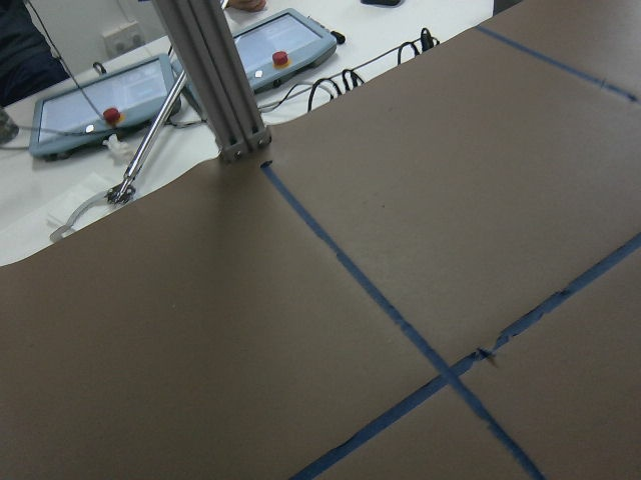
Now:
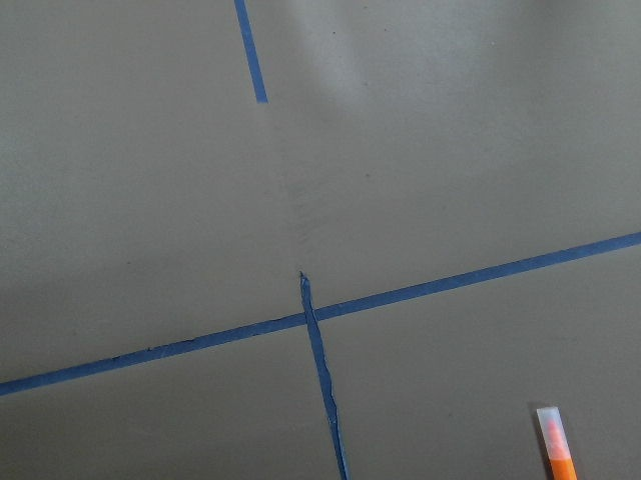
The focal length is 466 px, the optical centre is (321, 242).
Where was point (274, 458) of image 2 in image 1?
out of view
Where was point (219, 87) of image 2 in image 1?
out of view
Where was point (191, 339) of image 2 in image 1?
out of view
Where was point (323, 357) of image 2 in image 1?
out of view
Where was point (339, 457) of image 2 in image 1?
out of view
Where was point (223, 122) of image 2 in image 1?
out of view
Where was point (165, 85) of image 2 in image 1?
out of view
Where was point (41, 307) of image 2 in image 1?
out of view
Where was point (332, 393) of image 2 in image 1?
out of view
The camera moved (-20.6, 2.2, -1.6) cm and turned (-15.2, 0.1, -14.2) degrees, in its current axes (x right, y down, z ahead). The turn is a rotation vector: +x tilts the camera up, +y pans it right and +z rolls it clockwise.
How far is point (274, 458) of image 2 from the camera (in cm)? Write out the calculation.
Match in image 1: out of view, so can't triangulate
Depth by eye ≈ 36.2 cm
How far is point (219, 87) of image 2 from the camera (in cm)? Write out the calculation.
Match in image 1: out of view, so can't triangulate
Depth by eye ≈ 45.0 cm
